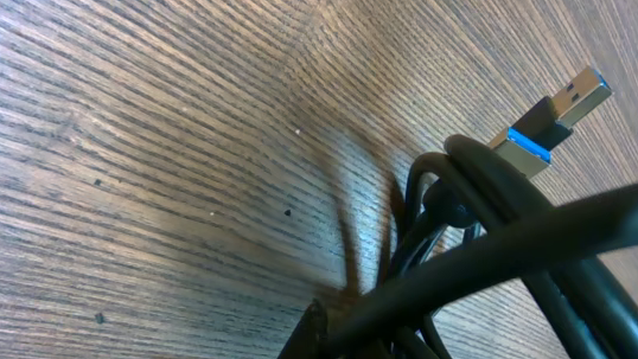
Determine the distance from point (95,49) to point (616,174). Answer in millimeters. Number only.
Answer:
264
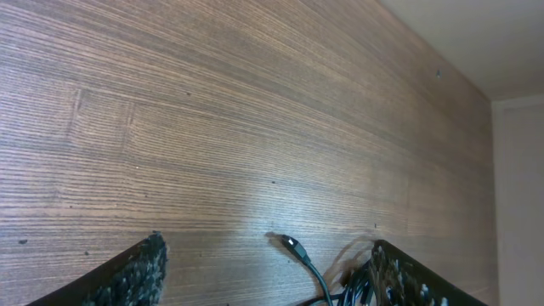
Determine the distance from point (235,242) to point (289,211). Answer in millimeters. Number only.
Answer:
73
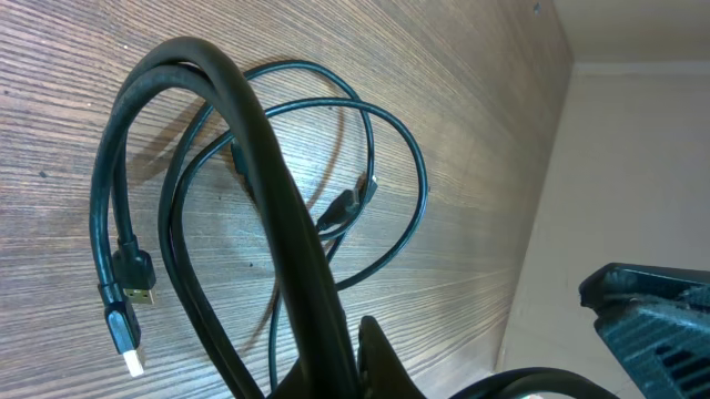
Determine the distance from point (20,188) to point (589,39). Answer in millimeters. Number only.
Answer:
904
